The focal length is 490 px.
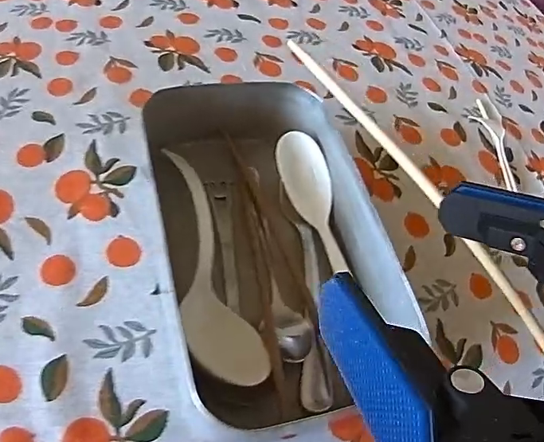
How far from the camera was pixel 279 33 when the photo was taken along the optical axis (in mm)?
450

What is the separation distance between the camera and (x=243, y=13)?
459 millimetres

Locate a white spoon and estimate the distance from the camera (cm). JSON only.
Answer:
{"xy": [309, 185], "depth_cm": 32.4}

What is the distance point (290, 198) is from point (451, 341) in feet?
0.479

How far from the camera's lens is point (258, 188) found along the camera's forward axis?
33.1 cm

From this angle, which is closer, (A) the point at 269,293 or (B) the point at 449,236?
(A) the point at 269,293

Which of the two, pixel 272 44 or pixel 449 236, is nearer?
pixel 449 236

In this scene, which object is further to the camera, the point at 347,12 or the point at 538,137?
the point at 347,12

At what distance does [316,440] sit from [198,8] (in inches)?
15.49

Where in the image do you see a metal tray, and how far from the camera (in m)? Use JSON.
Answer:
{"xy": [373, 213], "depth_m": 0.278}

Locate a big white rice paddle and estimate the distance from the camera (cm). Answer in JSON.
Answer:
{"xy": [228, 346], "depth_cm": 24.3}

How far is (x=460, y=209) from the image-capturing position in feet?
0.637

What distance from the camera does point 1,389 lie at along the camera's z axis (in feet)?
0.722

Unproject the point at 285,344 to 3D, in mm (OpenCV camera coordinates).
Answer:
(9, 66, 259)

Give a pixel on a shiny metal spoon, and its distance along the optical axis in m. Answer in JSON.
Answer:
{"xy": [297, 345], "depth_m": 0.259}

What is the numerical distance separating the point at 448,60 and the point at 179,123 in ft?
1.090

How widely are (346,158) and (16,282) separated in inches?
8.29

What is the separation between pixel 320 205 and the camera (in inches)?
12.70

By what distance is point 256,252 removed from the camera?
304 millimetres

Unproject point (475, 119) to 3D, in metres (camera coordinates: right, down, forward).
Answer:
(0.205, -0.090, 0.446)

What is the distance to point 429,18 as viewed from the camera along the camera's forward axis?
54.5 cm
